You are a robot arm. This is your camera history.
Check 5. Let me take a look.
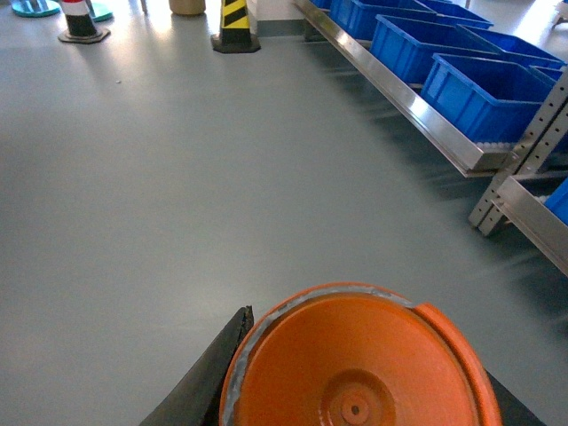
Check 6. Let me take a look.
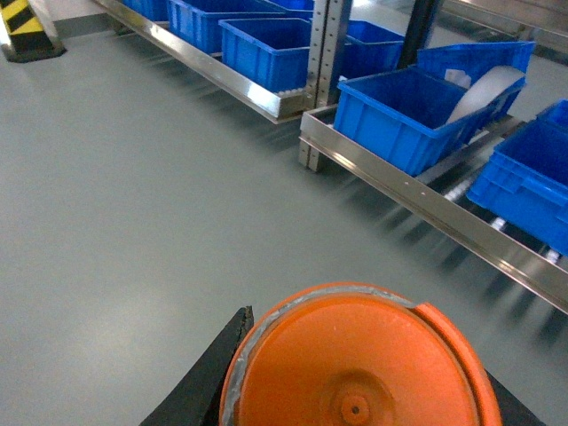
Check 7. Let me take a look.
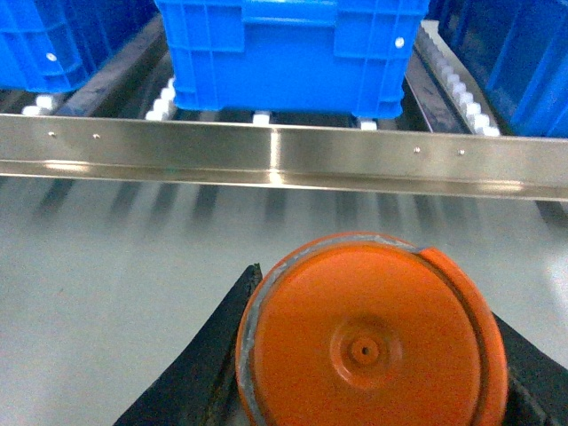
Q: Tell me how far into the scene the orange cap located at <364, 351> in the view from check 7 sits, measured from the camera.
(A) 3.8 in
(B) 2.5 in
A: (B) 2.5 in
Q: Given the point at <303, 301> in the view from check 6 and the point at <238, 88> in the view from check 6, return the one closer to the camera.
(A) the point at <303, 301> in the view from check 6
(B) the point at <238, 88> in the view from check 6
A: (A) the point at <303, 301> in the view from check 6
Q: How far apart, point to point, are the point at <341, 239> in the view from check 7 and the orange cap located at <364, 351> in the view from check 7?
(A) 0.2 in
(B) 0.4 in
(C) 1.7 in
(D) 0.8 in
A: (D) 0.8 in
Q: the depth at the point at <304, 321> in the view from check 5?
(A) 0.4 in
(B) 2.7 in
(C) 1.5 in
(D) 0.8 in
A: (B) 2.7 in
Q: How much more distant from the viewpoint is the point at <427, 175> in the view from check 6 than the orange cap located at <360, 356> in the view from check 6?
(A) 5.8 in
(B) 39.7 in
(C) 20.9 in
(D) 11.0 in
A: (B) 39.7 in
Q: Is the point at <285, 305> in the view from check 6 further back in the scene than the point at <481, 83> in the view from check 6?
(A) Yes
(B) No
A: (B) No
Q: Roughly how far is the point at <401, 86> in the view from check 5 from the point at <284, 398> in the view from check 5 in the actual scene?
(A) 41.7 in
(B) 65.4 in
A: (B) 65.4 in
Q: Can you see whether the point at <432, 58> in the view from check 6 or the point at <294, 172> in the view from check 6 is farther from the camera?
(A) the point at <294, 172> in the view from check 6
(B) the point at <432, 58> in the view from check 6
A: (A) the point at <294, 172> in the view from check 6
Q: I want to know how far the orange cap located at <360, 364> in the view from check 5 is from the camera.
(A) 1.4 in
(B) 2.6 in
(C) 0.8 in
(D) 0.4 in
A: (B) 2.6 in
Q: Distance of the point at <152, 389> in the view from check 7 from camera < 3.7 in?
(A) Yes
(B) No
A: (A) Yes
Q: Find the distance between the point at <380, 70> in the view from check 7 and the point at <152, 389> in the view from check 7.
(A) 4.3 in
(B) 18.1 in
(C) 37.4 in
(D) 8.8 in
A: (B) 18.1 in
